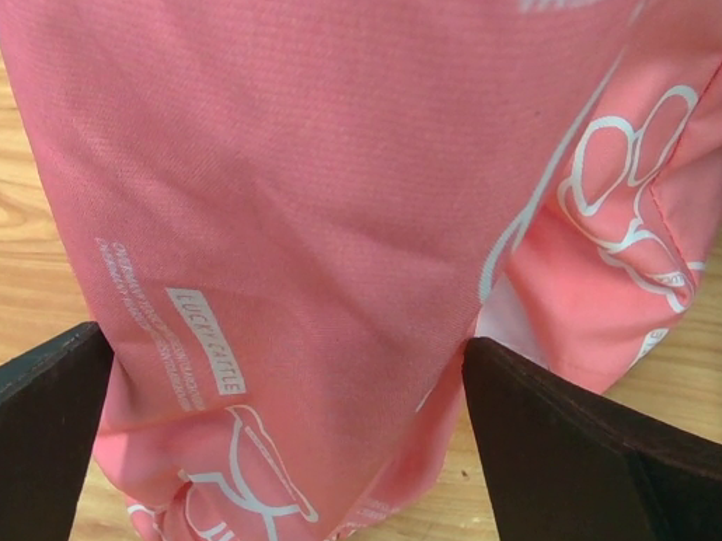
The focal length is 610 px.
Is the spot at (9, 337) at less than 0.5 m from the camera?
yes
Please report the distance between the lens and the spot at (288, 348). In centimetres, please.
10.8 cm
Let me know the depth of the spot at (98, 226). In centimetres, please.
9.2 cm
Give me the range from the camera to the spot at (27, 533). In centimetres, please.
9.8 cm
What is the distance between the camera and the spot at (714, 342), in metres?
0.229 m
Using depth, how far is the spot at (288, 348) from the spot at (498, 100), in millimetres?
57 mm
